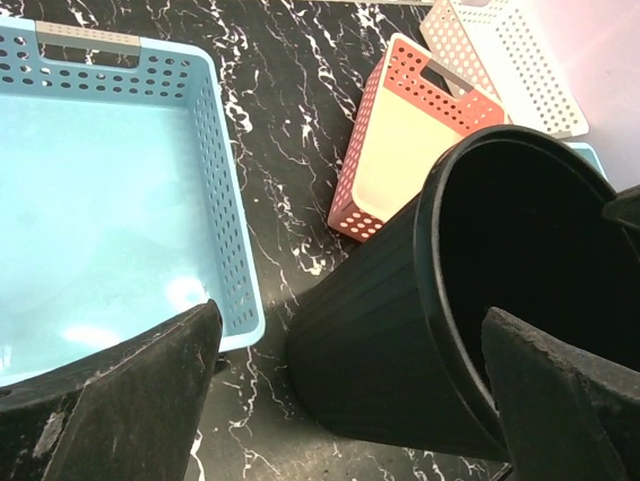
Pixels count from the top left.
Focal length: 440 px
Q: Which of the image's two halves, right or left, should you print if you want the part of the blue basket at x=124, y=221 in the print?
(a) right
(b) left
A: (b) left
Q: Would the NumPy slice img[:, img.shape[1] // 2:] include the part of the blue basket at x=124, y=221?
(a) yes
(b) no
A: (b) no
